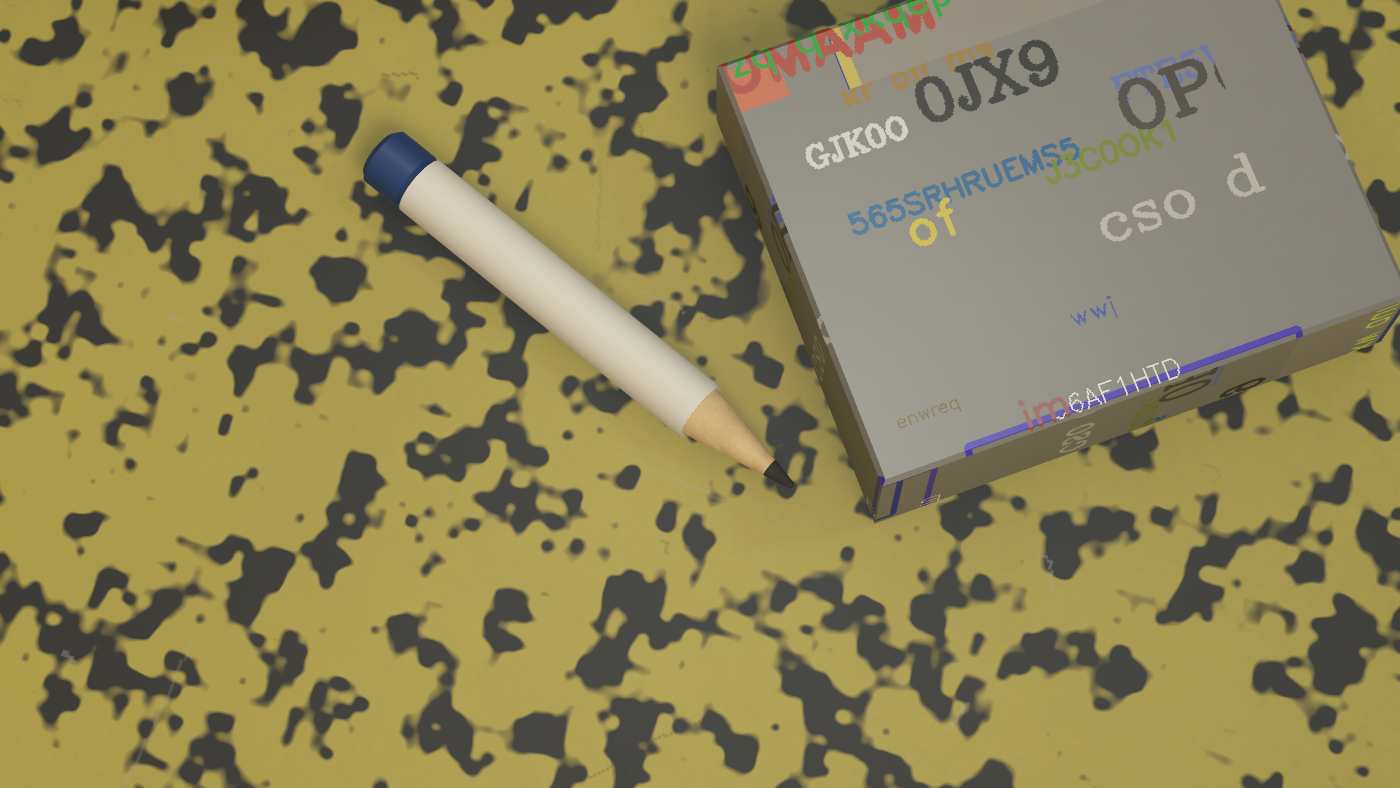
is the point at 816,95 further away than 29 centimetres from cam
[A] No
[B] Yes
[B] Yes
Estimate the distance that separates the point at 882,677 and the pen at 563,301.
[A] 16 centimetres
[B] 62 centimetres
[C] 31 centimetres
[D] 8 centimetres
[D] 8 centimetres
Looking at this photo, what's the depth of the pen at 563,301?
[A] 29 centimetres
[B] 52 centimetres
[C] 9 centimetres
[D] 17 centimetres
[B] 52 centimetres
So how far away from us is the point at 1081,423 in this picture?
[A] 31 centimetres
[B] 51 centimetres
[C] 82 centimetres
[B] 51 centimetres
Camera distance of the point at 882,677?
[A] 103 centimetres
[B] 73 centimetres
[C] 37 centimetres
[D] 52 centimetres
[D] 52 centimetres
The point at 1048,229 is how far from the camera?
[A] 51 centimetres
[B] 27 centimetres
[A] 51 centimetres
